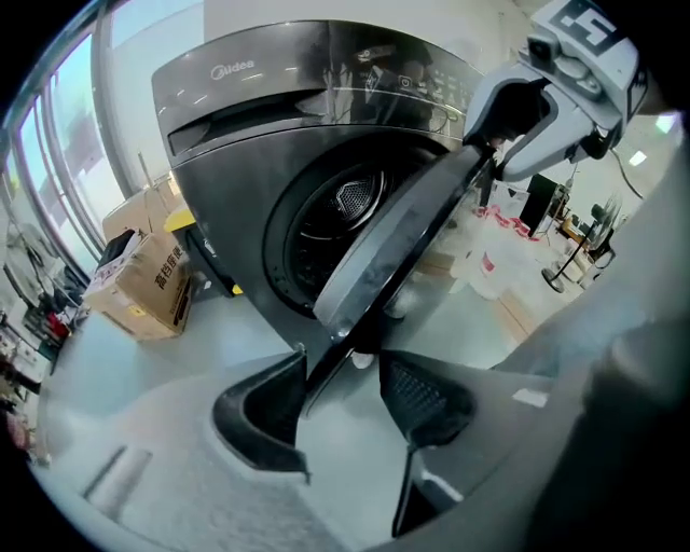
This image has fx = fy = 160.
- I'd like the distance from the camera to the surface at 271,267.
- 28.4 cm.
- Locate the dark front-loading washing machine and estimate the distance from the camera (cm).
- 270,128, 14.1 cm
